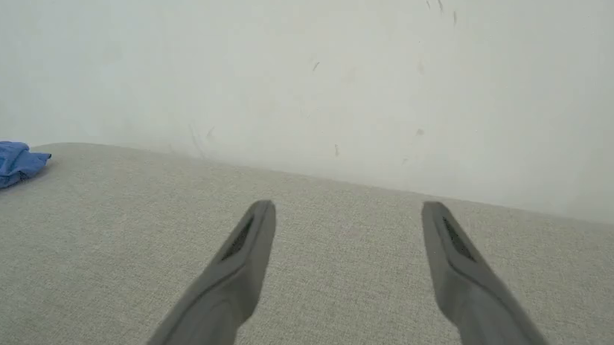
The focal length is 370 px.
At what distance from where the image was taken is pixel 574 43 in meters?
0.377

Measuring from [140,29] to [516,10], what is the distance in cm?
54.6

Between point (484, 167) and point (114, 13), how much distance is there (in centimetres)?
61.6

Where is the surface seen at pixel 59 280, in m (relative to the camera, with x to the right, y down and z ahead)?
(-0.204, 0.090, 0.318)

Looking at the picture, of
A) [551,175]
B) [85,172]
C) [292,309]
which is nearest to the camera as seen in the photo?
[292,309]

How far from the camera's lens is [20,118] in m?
0.859

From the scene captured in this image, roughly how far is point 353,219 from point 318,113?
0.747ft

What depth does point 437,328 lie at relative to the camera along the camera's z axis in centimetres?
24.3

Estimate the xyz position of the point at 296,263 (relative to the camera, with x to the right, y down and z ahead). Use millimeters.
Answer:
(-9, 79, 315)

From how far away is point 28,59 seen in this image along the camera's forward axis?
75.2 cm

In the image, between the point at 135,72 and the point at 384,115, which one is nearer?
the point at 384,115

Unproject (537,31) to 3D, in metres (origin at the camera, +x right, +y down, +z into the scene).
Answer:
(0.262, -0.162, 0.389)

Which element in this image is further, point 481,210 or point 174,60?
point 174,60

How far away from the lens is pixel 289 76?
0.545m

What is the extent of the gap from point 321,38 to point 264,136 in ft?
0.622

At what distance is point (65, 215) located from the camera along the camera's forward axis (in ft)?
1.349

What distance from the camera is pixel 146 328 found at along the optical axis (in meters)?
0.266

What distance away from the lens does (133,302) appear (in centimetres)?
28.9

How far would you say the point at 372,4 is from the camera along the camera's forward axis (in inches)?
17.80

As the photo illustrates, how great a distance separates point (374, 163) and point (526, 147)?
21.3cm

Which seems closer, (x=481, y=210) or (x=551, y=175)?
(x=481, y=210)

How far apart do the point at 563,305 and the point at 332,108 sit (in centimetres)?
38.5

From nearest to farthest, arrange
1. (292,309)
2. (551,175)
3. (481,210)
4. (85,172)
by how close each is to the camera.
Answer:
(292,309), (481,210), (551,175), (85,172)
